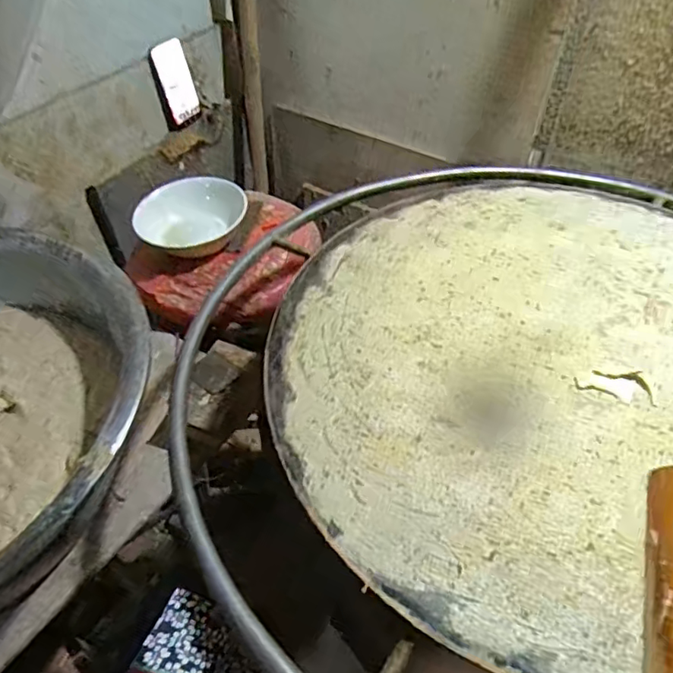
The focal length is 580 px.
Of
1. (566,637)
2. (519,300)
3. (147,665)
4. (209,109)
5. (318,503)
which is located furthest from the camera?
(209,109)

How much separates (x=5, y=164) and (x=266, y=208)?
1.396ft

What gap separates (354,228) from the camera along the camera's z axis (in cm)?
75.8

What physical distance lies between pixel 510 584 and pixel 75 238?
98.7cm

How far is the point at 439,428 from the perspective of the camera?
542mm

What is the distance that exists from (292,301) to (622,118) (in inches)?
26.00

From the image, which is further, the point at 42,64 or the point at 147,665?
the point at 42,64

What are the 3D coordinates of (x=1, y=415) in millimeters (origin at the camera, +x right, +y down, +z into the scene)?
(-434, 103, 745)

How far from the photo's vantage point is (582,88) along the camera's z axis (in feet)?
3.038

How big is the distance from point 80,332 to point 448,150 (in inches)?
30.64

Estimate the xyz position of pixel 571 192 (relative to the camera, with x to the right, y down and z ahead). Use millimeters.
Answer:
(329, -202, 807)

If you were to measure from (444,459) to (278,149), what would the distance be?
1065 mm

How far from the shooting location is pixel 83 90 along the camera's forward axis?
41.33 inches

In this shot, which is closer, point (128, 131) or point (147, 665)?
point (147, 665)

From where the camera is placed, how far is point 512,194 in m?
0.801

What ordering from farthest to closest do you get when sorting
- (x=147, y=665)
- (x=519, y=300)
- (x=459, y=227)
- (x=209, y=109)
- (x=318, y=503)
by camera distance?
(x=209, y=109)
(x=459, y=227)
(x=519, y=300)
(x=147, y=665)
(x=318, y=503)

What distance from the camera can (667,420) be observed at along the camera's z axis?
0.545 meters

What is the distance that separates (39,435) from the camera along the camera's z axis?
2.383 feet

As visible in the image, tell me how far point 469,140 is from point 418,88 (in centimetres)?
14.4

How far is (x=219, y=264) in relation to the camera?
0.953 meters

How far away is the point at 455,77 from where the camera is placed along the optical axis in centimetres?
106.6

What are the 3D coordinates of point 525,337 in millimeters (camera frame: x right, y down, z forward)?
(203, 1, 621)

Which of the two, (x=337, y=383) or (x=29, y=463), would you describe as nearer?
(x=337, y=383)
